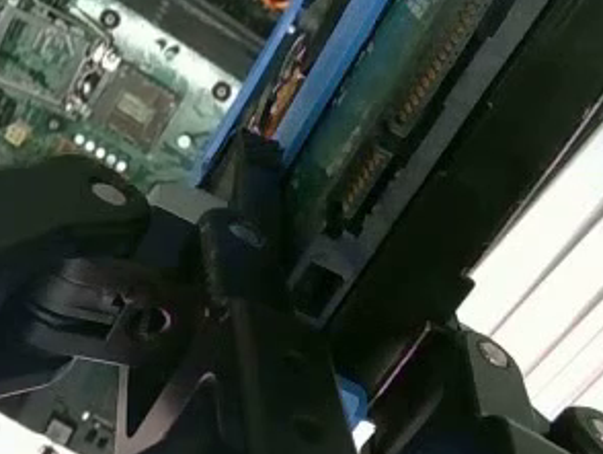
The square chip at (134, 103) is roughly 4.3 cm across.
